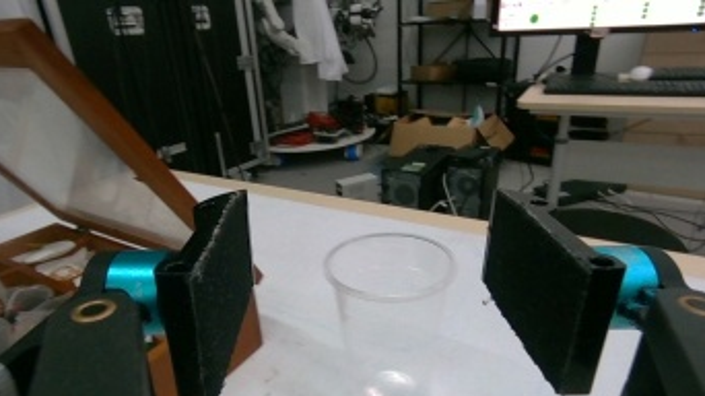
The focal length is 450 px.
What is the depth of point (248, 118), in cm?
252.8
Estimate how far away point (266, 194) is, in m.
0.650
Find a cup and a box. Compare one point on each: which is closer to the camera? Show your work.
Cup: pixel (390, 271), depth ≈ 26.9 cm
Box: pixel (431, 128), depth ≈ 259.0 cm
Comparison: 26.9 < 259.0
Closer: cup
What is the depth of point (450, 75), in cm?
307.8
